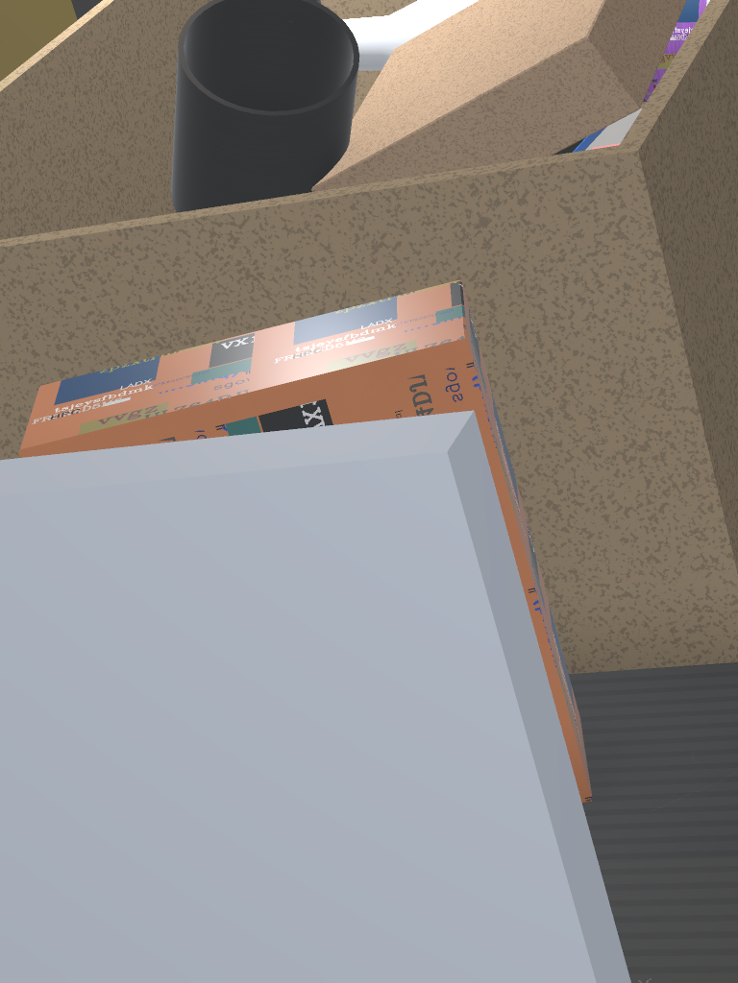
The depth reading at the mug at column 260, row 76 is 1.35 meters.
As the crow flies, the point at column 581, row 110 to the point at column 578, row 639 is 0.30 meters.
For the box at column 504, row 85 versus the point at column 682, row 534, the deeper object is the box at column 504, row 85.
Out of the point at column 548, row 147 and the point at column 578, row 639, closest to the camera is the point at column 578, row 639.
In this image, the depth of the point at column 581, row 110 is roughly 1.23 meters.
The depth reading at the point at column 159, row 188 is 1.45 meters.
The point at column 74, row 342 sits 1.06 meters from the camera.
